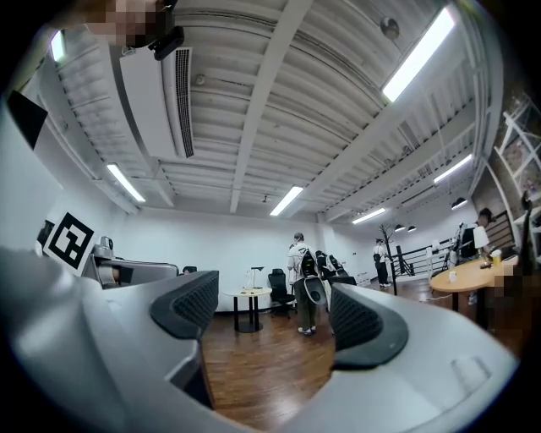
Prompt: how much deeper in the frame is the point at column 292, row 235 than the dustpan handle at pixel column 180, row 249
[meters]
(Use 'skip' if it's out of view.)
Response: skip

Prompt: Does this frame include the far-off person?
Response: yes

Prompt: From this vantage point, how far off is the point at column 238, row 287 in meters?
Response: 2.8 metres

